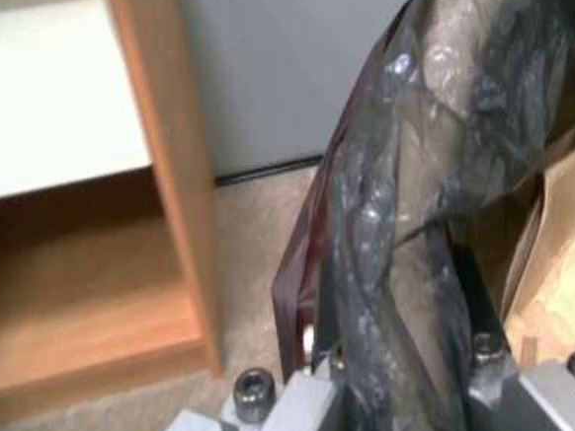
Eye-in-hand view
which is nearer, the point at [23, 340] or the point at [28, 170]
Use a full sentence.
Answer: Of the point at [28, 170] and the point at [23, 340], the one nearer the lens is the point at [28, 170].
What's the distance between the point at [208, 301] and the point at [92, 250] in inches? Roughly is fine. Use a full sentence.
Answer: Going straight from the point at [208, 301] to the point at [92, 250] covers 9 inches.
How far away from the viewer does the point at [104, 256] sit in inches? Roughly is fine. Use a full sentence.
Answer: The z-distance from the camera to the point at [104, 256] is 29 inches.
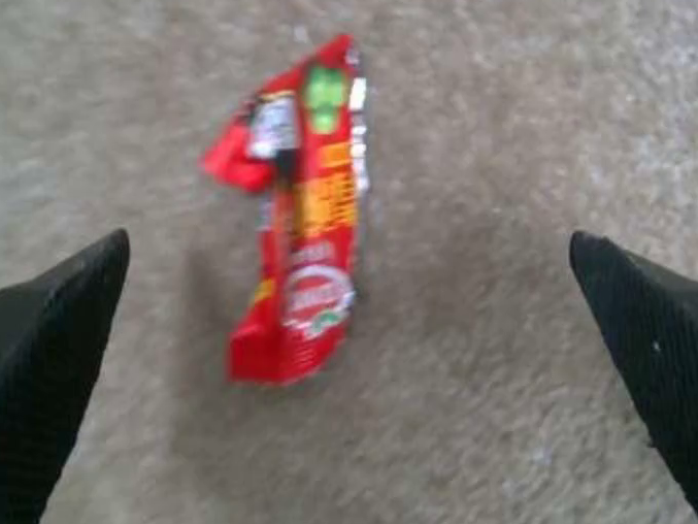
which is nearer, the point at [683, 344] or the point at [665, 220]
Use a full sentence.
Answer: Of the point at [665, 220] and the point at [683, 344], the one nearer the lens is the point at [683, 344].
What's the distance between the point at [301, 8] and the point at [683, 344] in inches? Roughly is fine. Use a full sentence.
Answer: Going straight from the point at [301, 8] to the point at [683, 344] covers 5 inches.
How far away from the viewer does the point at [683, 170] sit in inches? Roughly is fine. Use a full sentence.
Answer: The z-distance from the camera to the point at [683, 170] is 6 inches.
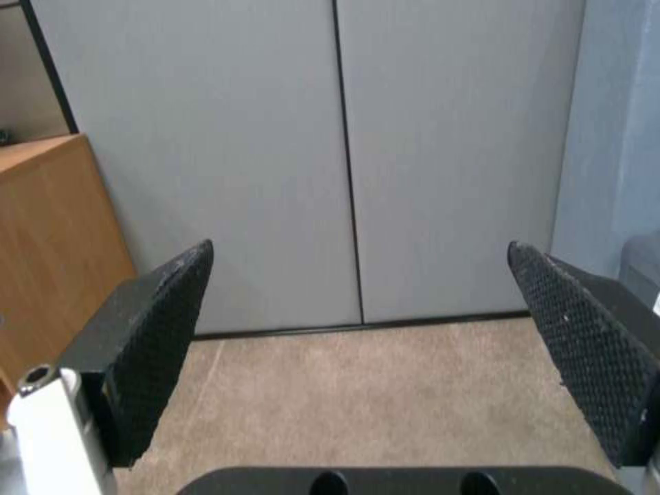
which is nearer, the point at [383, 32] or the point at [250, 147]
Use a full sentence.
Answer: Of the point at [250, 147] and the point at [383, 32], the one nearer the lens is the point at [383, 32].
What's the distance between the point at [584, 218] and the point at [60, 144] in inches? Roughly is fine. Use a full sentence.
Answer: Going straight from the point at [584, 218] to the point at [60, 144] covers 37 inches.
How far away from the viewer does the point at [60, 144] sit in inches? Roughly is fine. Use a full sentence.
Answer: The z-distance from the camera to the point at [60, 144] is 25 inches.
